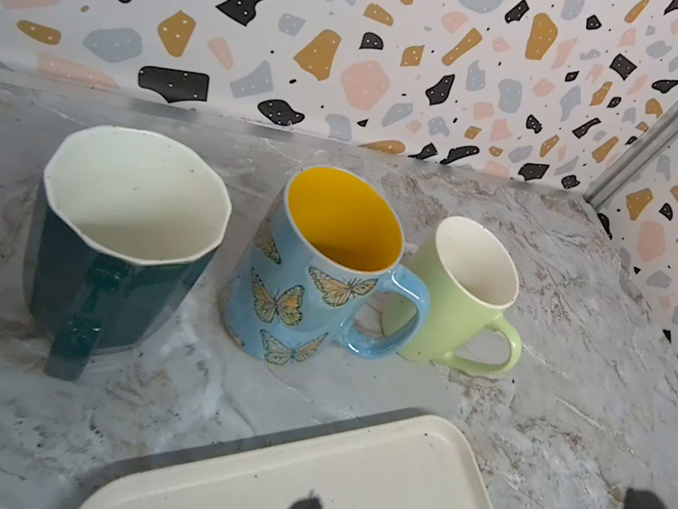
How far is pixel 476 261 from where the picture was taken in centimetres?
46.5

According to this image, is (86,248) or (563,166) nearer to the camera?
(86,248)

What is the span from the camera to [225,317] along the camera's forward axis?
16.64 inches

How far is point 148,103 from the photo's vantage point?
0.535 m

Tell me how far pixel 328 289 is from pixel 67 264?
0.433ft

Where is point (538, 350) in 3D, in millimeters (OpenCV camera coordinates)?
(214, 97, 576)

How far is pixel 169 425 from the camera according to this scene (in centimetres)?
37.9

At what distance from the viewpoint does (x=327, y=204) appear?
0.404 metres

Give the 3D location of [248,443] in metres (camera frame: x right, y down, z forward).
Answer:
(-0.051, 0.111, 0.393)

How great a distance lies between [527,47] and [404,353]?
35.9 cm

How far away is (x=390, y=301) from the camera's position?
19.34 inches

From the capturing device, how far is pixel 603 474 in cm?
51.5

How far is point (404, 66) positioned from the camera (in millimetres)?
587

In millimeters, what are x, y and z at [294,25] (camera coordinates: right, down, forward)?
(-35, -194, 521)

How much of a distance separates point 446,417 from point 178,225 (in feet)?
0.838

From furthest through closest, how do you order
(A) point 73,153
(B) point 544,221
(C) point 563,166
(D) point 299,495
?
(C) point 563,166, (B) point 544,221, (D) point 299,495, (A) point 73,153

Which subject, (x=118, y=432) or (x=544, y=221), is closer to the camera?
(x=118, y=432)

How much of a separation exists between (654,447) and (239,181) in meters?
0.503

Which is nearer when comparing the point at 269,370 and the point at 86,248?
the point at 86,248

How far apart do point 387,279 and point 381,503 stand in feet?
0.475

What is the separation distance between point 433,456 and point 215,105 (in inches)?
14.17

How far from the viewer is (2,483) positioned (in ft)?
1.088

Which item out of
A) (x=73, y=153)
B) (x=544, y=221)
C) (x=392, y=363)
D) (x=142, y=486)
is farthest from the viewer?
(x=544, y=221)
